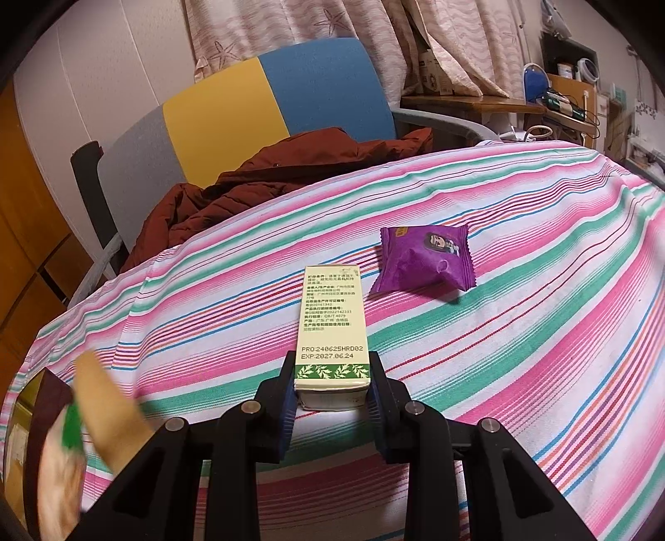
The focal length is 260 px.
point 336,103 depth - 26.9in.
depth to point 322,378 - 3.8in.
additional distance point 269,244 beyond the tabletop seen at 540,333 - 5.1in.
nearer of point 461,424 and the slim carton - Point 461,424.
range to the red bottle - Red bottle not found.
